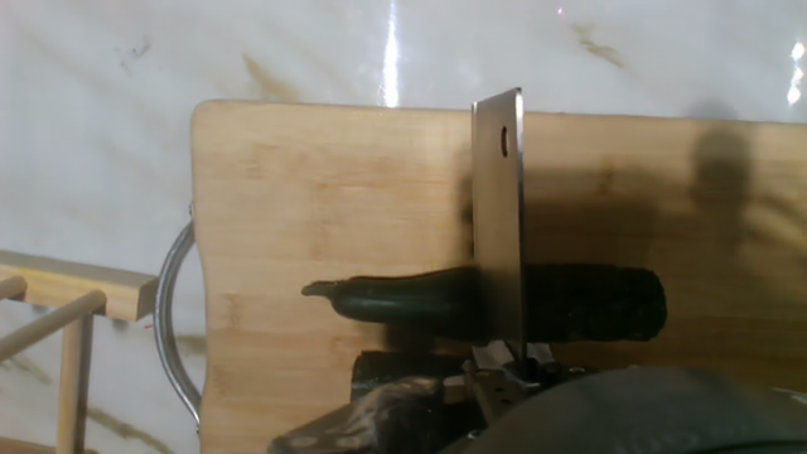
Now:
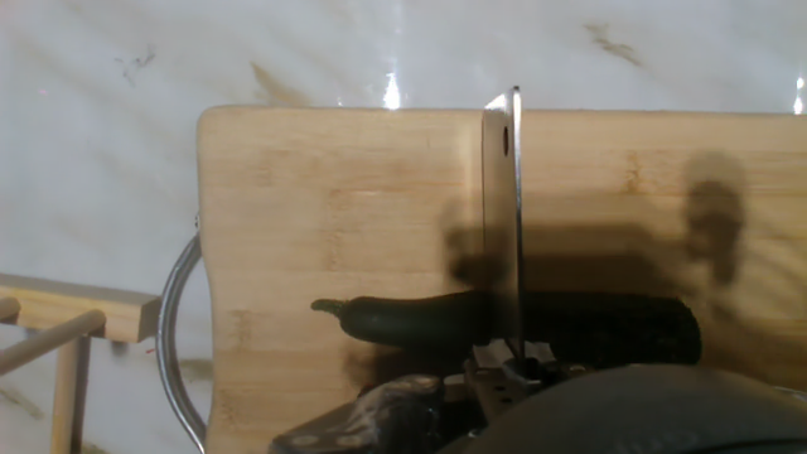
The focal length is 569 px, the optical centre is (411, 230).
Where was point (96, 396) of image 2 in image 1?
[99, 366]
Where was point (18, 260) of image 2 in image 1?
[24, 239]
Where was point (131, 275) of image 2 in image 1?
[130, 256]
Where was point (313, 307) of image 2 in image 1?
[303, 291]
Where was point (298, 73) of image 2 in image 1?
[288, 67]
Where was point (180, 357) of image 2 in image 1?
[177, 333]
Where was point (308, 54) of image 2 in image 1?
[298, 49]
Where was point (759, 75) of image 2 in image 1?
[739, 80]
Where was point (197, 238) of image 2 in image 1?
[191, 226]
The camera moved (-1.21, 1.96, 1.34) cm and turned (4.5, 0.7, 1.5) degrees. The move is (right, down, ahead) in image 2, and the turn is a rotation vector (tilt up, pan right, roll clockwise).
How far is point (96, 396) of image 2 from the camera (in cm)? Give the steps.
In image 1: (99, 366)
Lens distortion: small
Corrected for the turn = (99, 366) rotated by (-4.5, -0.7, -1.5) degrees = (87, 424)
Shift in y = 424 - 396 = 28 px
Pixels from centre = 424 - 230 = 194 px
Depth = (focal length * move down - pixels from centre * move ahead) / shift = (569 * 1.96 - 194 * 1.34) / 28 = (1115.24 - 259.96) / 28 = 855.28 / 28 = 30.5 cm
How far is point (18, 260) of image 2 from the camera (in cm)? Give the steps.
In image 1: (24, 239)
Lens distortion: small
Corrected for the turn = (24, 239) rotated by (-4.5, -0.7, -1.5) degrees = (13, 294)
Shift in y = 294 - 260 = 34 px
Pixels from centre = 294 - 230 = 64 px
Depth = (focal length * move down - pixels from centre * move ahead) / shift = (569 * 1.96 - 64 * 1.34) / 34 = (1115.24 - 85.76) / 34 = 1029.48 / 34 = 30.3 cm
